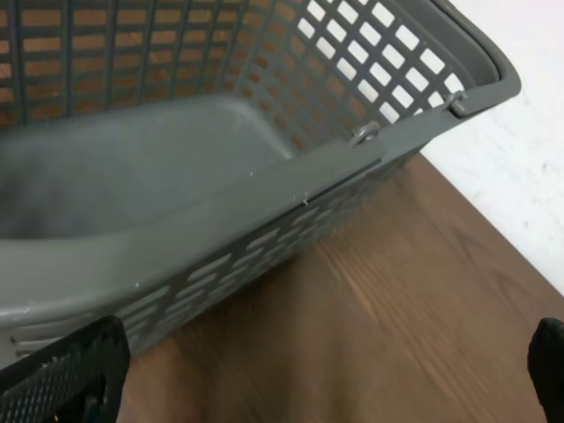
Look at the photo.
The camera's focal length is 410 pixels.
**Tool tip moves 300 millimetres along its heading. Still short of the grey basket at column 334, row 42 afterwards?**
yes

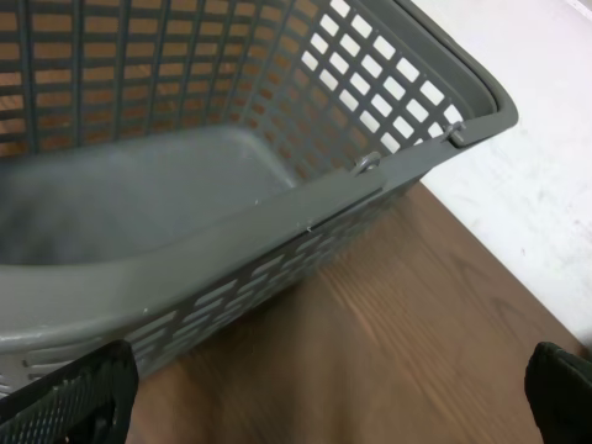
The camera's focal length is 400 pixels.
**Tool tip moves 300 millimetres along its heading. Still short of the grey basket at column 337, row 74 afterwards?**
yes

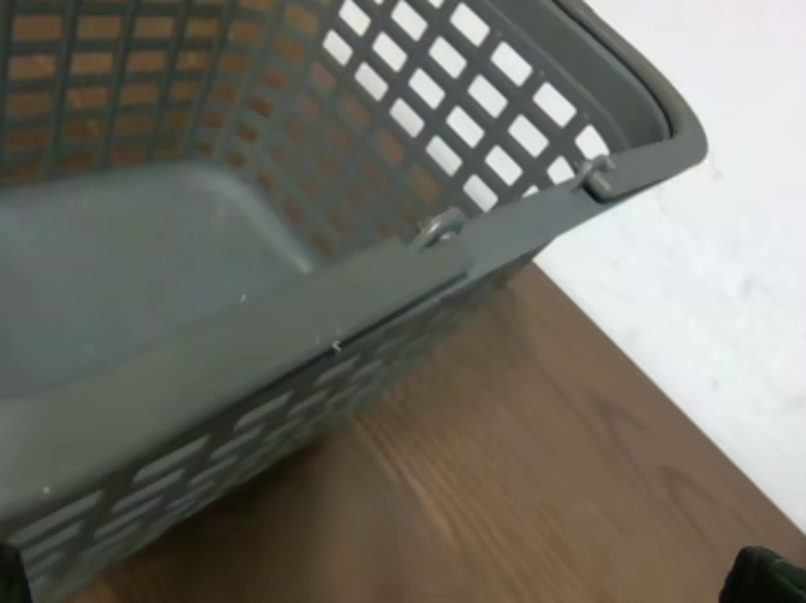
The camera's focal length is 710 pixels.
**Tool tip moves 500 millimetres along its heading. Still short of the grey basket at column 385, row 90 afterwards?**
no

